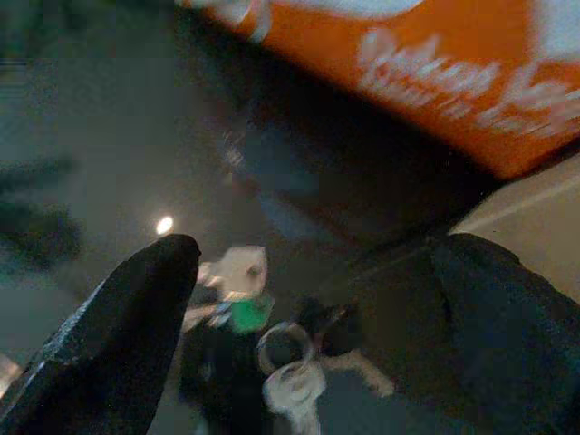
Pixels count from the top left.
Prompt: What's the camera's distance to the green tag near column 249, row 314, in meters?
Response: 0.174 meters

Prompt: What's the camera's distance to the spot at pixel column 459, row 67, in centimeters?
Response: 14.5 centimeters

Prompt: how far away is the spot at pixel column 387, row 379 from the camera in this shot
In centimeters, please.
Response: 18.1 centimeters

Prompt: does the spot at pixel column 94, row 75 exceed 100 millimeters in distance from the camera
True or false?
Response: true

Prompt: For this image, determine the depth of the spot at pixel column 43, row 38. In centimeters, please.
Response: 22.1 centimeters

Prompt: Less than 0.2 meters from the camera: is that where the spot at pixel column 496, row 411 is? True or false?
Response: true

